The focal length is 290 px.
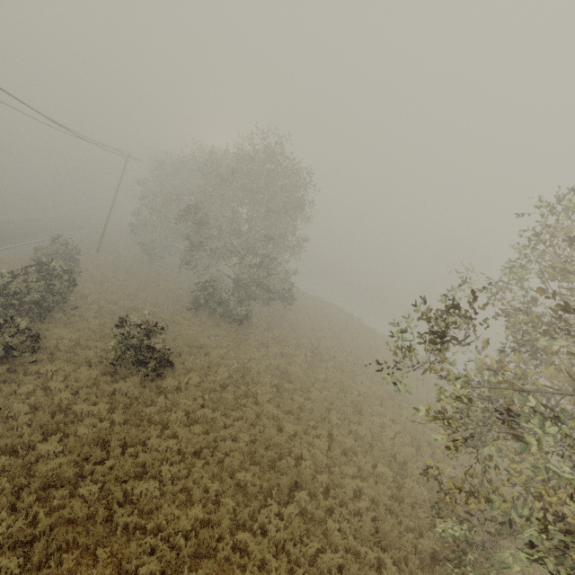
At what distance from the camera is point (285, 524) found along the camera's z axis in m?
8.72

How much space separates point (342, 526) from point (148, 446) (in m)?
6.80

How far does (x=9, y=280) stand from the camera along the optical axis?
13.9m

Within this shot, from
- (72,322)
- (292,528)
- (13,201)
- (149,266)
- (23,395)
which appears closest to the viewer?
(292,528)

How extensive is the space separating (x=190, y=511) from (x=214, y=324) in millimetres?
14943

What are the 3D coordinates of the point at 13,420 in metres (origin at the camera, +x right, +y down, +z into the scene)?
(-9.21, 4.48, 9.65)

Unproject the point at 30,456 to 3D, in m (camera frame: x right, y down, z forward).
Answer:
(-7.53, 4.97, 8.45)

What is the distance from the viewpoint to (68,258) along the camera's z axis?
24312 millimetres

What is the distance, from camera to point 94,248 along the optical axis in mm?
34281

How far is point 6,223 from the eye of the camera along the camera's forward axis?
1366 inches

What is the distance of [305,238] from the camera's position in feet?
86.6

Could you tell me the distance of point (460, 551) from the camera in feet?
25.5

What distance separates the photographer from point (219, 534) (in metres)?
7.83

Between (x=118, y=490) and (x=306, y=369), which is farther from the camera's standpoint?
(x=306, y=369)

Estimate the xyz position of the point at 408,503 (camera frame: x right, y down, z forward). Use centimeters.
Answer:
(445, 795, 1058)

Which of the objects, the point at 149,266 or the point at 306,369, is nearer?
the point at 306,369

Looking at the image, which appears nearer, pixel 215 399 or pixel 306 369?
pixel 215 399

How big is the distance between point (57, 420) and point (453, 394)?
12.1m

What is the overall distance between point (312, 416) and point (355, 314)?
31.0 metres

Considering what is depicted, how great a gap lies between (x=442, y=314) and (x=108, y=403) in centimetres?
1246

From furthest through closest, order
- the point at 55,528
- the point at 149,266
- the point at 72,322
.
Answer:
the point at 149,266, the point at 72,322, the point at 55,528

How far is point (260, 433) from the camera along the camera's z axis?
11.5m
